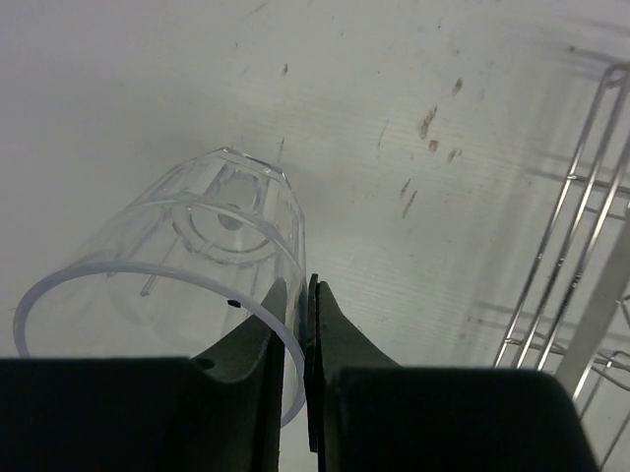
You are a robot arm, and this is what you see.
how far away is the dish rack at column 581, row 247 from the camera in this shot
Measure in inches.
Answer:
10.2 inches
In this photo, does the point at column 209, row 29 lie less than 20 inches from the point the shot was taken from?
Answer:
yes
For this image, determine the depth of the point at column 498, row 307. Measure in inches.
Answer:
10.6 inches
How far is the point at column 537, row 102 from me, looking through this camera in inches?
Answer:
9.3 inches
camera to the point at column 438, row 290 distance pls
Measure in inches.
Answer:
10.5 inches
